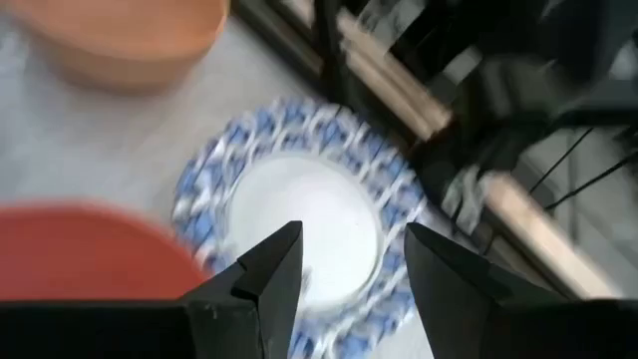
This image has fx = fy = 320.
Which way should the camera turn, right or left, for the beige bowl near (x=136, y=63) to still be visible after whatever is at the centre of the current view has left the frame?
left
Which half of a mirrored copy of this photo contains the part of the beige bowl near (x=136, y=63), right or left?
right
